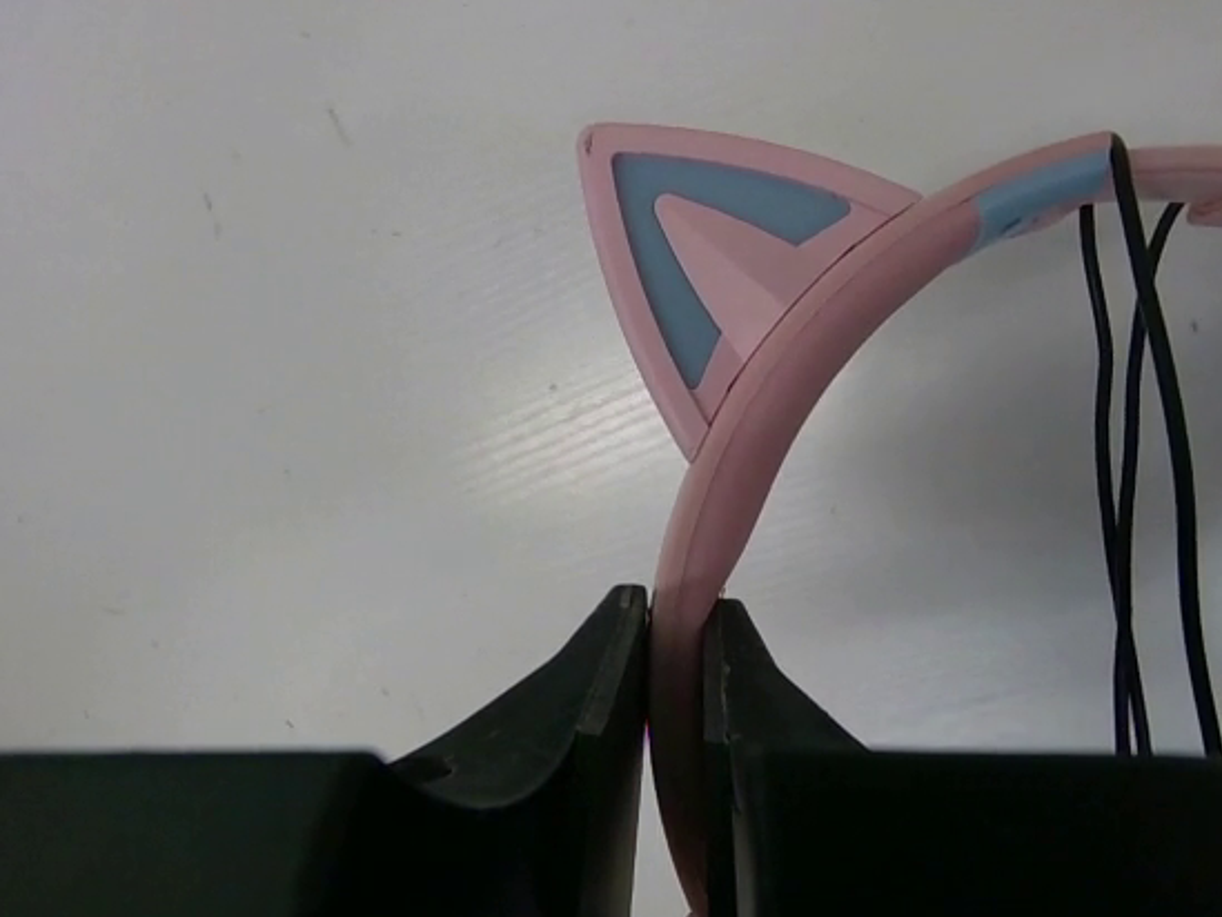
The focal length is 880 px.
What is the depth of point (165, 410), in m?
0.354
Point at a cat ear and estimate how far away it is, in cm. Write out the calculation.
Pixel: (720, 228)
Edge pixels: (583, 133), (785, 311)
Size in the image = sqrt((785 - 583)^2 + (311 - 133)^2) = 269 px
Actual size: about 4.2 cm
Distance from the camera = focal length * actual size / size in the image = 880 * 4.2 / 269 = 13.7 cm
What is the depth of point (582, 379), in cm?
31.6
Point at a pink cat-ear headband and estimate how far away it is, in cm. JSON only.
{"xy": [753, 259], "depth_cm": 13.4}
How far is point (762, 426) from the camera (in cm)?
13.0
